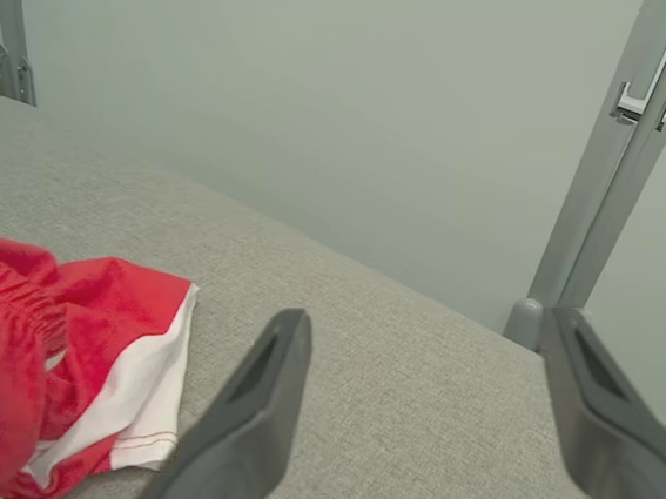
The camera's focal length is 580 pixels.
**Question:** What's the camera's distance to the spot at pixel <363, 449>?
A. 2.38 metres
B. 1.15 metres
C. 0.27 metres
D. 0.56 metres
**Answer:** C

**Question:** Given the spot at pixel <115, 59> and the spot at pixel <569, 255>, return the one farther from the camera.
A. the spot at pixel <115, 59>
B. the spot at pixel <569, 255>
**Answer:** A

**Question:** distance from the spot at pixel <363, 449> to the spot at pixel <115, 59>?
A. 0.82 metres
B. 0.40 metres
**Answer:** A

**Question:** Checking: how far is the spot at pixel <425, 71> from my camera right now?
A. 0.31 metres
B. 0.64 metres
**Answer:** B

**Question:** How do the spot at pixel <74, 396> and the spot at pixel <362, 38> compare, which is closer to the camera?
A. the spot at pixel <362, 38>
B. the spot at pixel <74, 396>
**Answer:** B

